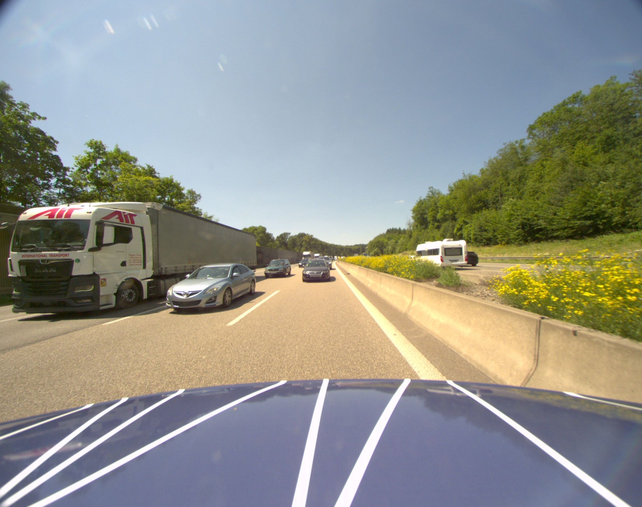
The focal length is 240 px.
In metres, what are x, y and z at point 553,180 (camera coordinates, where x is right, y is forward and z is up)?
(34.54, 35.25, 10.83)

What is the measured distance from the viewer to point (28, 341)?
18.6 feet

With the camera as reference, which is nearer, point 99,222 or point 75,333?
point 75,333

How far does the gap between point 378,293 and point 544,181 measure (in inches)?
1616

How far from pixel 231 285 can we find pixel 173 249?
4.52m

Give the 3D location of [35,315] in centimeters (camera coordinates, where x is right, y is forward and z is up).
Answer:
(-836, 720, -182)

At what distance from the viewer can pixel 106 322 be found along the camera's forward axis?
23.4 ft

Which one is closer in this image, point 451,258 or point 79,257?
point 79,257

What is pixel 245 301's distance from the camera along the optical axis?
987cm

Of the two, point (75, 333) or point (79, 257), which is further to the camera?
point (79, 257)

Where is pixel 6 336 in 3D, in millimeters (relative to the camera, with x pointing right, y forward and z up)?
(-7830, 6138, -2079)

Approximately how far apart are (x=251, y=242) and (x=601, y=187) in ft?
119

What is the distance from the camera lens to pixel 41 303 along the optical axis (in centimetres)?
716

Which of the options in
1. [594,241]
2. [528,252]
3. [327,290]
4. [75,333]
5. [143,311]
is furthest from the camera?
[528,252]

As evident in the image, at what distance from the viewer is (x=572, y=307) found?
2395 mm

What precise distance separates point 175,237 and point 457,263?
1783 centimetres

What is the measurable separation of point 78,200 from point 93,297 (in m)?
21.3

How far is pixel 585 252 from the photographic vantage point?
2270 cm

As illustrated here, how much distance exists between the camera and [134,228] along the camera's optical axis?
9.05 meters

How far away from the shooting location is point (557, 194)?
31.0m

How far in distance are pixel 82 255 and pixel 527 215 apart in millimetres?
44949

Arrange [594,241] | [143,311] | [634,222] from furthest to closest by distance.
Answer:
[594,241], [634,222], [143,311]

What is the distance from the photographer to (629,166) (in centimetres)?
2466
